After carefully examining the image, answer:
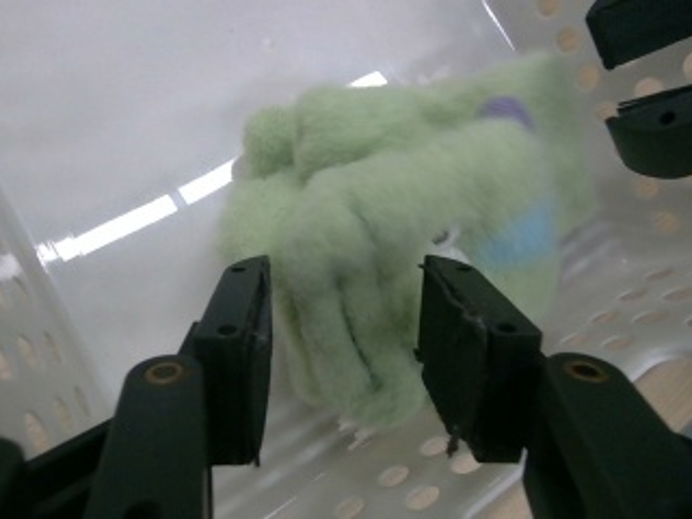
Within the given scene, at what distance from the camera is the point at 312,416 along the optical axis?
0.15 metres

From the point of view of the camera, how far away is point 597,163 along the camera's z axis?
19.7 cm

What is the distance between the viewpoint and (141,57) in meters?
0.14

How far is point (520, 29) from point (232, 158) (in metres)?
0.13

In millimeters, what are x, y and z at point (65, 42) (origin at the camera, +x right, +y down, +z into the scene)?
(-87, -67, 138)

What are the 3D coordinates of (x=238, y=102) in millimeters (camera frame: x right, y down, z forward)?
(-36, -52, 154)

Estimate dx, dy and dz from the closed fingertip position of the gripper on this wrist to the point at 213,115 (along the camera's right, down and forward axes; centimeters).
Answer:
(-4.5, -5.5, 3.7)

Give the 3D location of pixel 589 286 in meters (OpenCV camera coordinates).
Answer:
(0.099, 0.011, 0.198)

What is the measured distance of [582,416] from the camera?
0.06m

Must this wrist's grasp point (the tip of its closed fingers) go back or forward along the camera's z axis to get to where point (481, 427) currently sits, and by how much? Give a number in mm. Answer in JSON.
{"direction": "back", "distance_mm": 43}

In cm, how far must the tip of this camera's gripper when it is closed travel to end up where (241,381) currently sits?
4.8

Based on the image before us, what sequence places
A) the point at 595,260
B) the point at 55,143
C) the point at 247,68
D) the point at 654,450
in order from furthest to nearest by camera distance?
the point at 595,260 > the point at 247,68 > the point at 55,143 > the point at 654,450

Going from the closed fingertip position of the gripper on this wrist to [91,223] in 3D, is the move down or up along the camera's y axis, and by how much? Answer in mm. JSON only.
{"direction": "up", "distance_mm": 18}

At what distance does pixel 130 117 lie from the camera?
0.466ft

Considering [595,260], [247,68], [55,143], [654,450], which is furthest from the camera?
[595,260]

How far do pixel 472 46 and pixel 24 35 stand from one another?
0.512ft

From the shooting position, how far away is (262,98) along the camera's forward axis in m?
0.16

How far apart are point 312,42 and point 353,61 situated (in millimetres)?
16

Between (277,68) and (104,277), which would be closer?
(104,277)

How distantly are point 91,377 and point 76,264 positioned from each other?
0.108 feet

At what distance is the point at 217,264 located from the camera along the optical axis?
0.14 metres

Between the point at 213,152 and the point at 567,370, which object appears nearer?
the point at 567,370

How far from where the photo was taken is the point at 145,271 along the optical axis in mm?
138

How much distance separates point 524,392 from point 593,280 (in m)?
0.15

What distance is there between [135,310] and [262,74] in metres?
0.09

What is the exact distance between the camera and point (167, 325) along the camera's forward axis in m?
0.14

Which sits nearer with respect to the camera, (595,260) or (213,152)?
(213,152)
